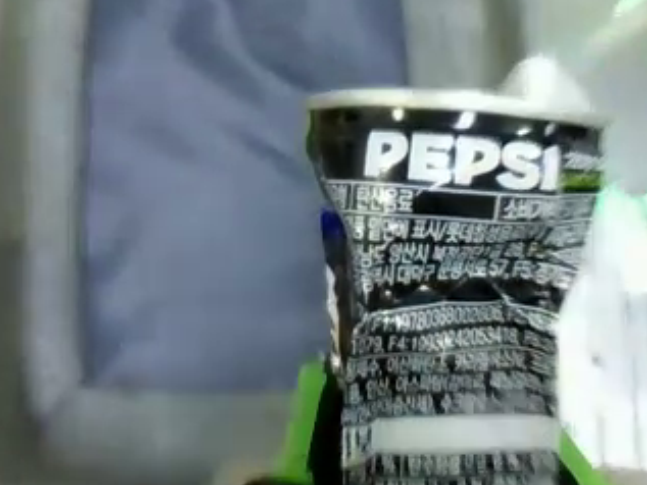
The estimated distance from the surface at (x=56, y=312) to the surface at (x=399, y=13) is 8 inches.
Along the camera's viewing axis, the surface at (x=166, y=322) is 12 inches out.
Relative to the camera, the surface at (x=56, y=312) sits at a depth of 12 inches.
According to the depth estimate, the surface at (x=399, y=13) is 14 inches from the camera.
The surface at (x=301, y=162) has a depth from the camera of 13 inches.
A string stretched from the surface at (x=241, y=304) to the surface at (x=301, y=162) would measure 3 inches.
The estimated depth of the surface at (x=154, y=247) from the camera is 13 inches.
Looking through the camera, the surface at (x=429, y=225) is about 4 inches away.
